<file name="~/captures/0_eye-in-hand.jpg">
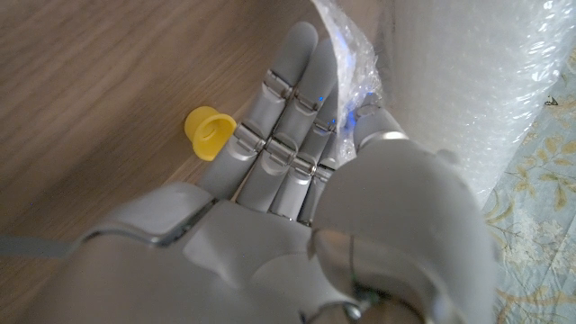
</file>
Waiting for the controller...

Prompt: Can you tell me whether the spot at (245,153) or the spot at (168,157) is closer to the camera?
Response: the spot at (245,153)

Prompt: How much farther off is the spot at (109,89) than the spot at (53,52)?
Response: 1.2 inches

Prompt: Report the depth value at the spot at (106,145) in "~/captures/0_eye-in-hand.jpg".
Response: 7.3 inches

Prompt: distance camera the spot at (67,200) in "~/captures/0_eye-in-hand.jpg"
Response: 7.3 inches

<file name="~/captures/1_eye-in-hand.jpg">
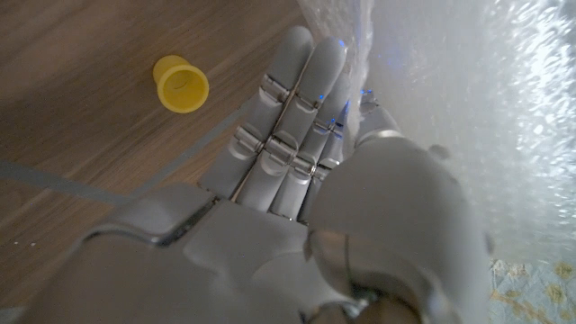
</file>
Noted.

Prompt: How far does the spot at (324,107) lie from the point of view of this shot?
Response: 4.1 inches

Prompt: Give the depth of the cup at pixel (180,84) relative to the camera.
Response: 9.9 inches

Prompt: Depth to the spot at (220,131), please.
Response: 14.0 inches

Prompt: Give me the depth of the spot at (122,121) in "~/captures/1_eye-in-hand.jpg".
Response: 9.5 inches

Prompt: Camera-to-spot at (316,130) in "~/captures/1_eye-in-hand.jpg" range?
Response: 4.2 inches

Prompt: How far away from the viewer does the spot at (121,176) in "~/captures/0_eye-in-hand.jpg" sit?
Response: 8.3 inches

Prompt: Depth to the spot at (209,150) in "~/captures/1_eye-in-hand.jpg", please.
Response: 14.6 inches

